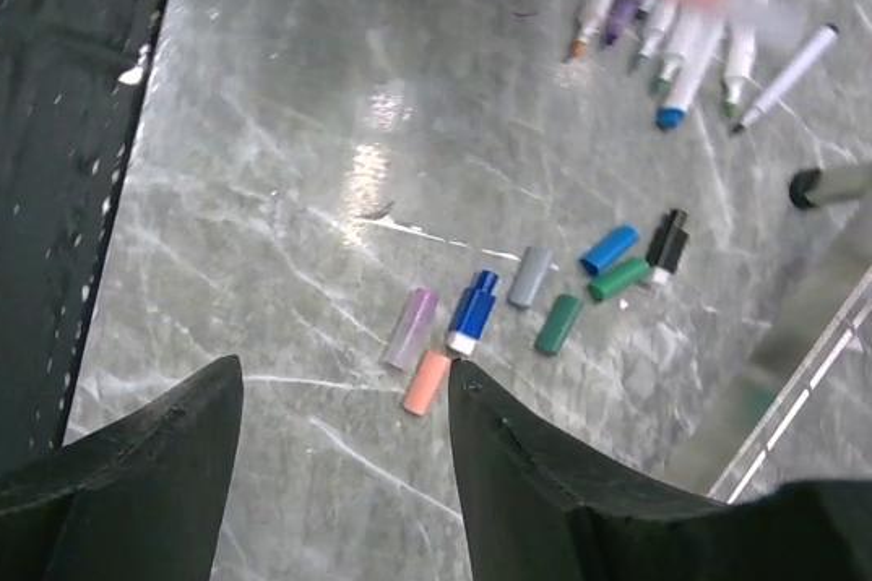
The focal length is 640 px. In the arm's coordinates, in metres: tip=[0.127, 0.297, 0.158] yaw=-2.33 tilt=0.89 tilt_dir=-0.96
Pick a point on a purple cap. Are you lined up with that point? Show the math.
Purple cap: at (408, 339)
Where the gripper would land, going straight down: (278, 333)
Error right in the picture ≈ 0.060 m
Error up in the picture ≈ -0.004 m
Picture right, in the arm's axes = (cos(yaw), sin(yaw)) = (cos(-2.33), sin(-2.33)) = (-0.688, -0.725)
Picture up, in the arm's axes = (-sin(yaw), cos(yaw)) = (0.725, -0.688)
Move = error right × picture right + error up × picture up = 0.060 × (-0.688, -0.725) + (-0.004) × (0.725, -0.688) = (-0.044, -0.041) m
Goal = tip + move = (0.127, 0.297) + (-0.044, -0.041) = (0.083, 0.256) m
Distance to move = √((-0.044)² + (-0.041)²) = 0.060 m
Lined up (within 0.02 m)? 0.060 ≥ 0.02, so no
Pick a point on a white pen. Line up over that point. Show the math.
White pen: at (827, 34)
Where the gripper would land, going straight down: (278, 333)
Error right in the picture ≈ 0.304 m
Error up in the picture ≈ 0.163 m
Picture right, in the arm's axes = (cos(yaw), sin(yaw)) = (cos(-2.33), sin(-2.33)) = (-0.688, -0.725)
Picture up, in the arm's axes = (-sin(yaw), cos(yaw)) = (0.725, -0.688)
Move = error right × picture right + error up × picture up = 0.304 × (-0.688, -0.725) + 0.163 × (0.725, -0.688) = (-0.091, -0.333) m
Goal = tip + move = (0.127, 0.297) + (-0.091, -0.333) = (0.036, -0.036) m
Distance to move = √((-0.091)² + (-0.333)²) = 0.345 m
Already lined up (within 0.02 m)? 0.345 ≥ 0.02, so no
